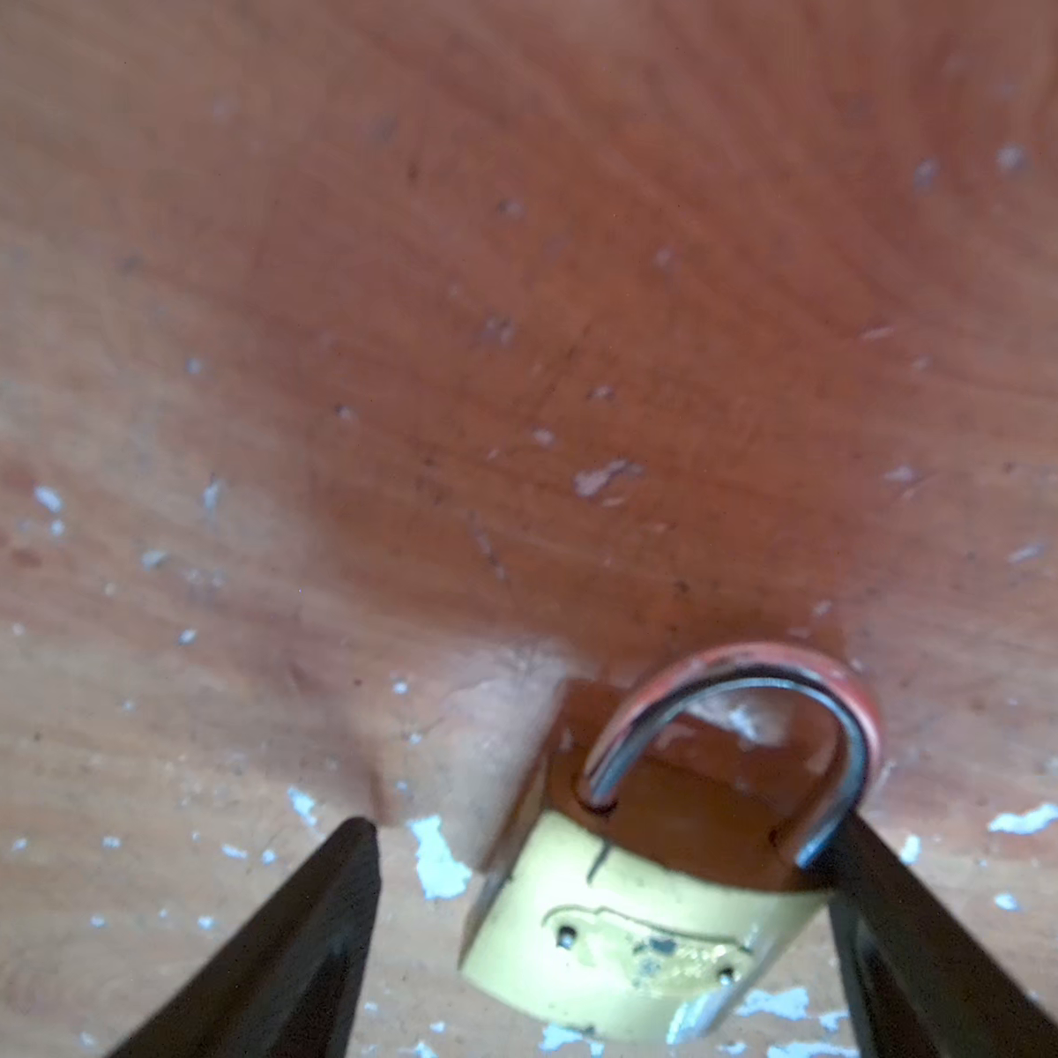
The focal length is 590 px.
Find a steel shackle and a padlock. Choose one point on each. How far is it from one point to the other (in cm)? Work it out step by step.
Steel shackle: pixel (735, 666), depth: about 8.4 cm
Padlock: pixel (653, 887), depth: about 8.3 cm
Difference in the image plane: about 3.1 cm
Depth difference = 8.4 - 8.3 = 0.1 cm
Straight-line distance = sqrt(difference in the image plane^2 + depth difference^2) = sqrt(3.1^2 + 0.1^2) = 3.1 cm
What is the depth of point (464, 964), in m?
0.096
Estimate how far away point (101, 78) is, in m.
0.060
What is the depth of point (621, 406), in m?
0.074
